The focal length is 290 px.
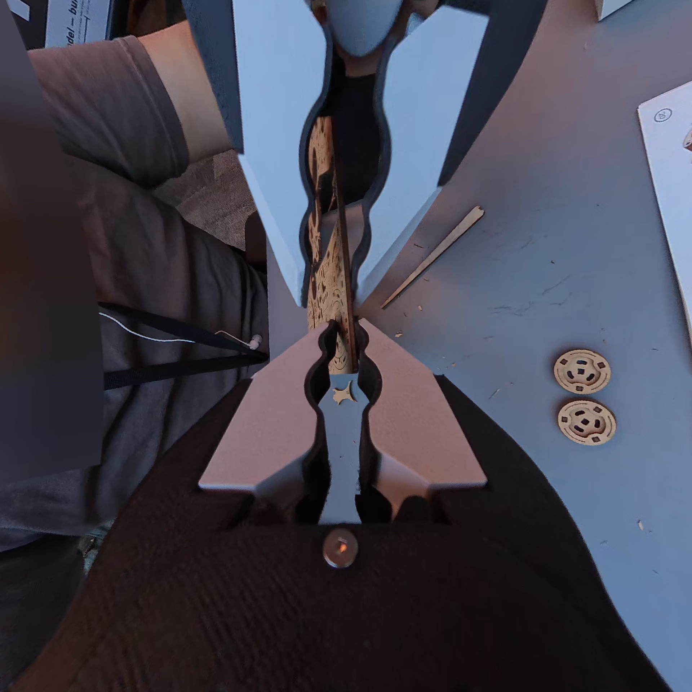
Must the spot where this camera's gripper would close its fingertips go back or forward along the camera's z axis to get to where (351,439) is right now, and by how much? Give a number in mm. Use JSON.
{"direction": "forward", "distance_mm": 121}

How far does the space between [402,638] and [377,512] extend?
9.33 inches

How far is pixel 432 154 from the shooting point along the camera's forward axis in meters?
0.095

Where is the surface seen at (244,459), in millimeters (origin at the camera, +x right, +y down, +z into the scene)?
(-24, 27, 69)

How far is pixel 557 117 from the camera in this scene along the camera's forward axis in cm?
18.4

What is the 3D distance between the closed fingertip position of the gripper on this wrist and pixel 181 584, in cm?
12.1

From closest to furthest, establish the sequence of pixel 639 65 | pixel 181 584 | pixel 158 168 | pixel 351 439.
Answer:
pixel 181 584, pixel 639 65, pixel 351 439, pixel 158 168

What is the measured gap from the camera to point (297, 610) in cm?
4.3

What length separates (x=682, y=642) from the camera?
151 mm

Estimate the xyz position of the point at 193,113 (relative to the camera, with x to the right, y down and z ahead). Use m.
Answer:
(-0.151, -0.230, 0.288)

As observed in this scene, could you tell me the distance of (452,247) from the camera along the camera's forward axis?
0.729 ft

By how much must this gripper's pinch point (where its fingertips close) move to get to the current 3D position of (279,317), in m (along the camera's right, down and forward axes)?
(-0.074, -0.020, 0.180)

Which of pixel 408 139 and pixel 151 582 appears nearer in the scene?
pixel 151 582

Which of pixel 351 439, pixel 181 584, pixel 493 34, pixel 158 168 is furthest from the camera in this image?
pixel 158 168

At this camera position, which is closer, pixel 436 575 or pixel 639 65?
pixel 436 575

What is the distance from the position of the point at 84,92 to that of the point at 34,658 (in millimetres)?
445

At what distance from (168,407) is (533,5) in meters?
0.360

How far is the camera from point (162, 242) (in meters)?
0.303

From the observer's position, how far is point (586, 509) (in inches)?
6.86

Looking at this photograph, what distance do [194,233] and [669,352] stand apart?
426 millimetres

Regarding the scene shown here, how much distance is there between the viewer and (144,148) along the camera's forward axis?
0.935ft

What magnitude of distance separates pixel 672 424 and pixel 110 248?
42.8 cm

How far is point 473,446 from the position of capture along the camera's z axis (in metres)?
0.073

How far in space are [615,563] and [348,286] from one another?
0.717 ft

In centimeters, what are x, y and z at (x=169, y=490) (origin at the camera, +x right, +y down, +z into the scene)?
(-3.8, 3.1, 6.3)

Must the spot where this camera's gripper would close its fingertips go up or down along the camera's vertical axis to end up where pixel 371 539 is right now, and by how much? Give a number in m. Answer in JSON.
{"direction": "down", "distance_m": 0.047}

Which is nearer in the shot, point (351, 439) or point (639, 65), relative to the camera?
point (639, 65)
